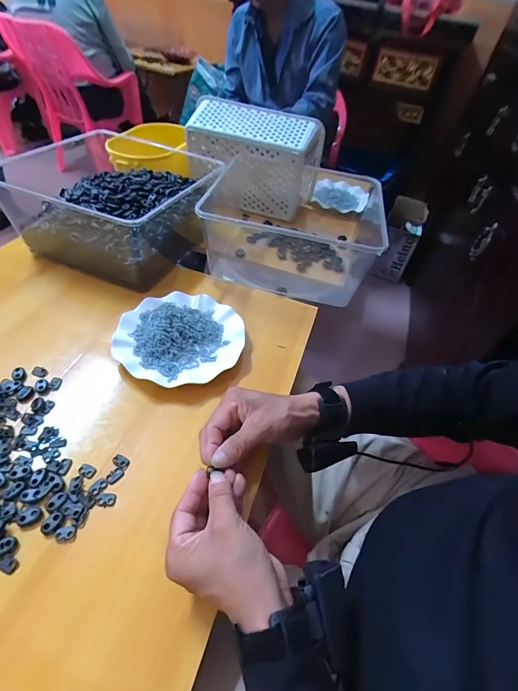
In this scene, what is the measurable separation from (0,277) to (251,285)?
0.423 metres

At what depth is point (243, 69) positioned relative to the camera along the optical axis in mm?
1179

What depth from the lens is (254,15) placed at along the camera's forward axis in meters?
1.024

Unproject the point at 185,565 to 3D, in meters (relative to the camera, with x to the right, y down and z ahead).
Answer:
(-0.060, 0.179, 0.276)

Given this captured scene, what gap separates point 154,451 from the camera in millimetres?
403

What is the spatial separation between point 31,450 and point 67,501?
0.082 m

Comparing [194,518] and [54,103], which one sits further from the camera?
[54,103]

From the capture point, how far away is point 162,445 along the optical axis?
0.411 metres

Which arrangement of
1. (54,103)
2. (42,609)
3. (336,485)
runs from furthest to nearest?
(54,103), (336,485), (42,609)

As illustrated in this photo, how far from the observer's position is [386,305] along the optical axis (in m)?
1.572

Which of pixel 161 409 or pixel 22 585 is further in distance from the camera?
pixel 161 409

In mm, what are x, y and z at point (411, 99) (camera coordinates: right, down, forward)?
(704, -1133, 1571)

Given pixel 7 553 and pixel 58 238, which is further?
pixel 58 238

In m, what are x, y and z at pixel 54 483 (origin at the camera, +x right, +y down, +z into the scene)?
(-0.217, 0.146, 0.362)

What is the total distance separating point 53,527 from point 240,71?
1.449 meters

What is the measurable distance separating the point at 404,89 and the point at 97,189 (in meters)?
1.621

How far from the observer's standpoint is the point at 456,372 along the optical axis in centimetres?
41.1

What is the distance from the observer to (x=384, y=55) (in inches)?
60.19

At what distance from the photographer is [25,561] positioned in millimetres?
318

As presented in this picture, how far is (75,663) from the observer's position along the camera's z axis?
0.268 metres

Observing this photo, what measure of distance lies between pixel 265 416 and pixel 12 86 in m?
2.602

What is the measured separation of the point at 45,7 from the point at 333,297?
1878 mm

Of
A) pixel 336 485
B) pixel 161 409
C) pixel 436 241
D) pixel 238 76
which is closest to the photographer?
pixel 161 409
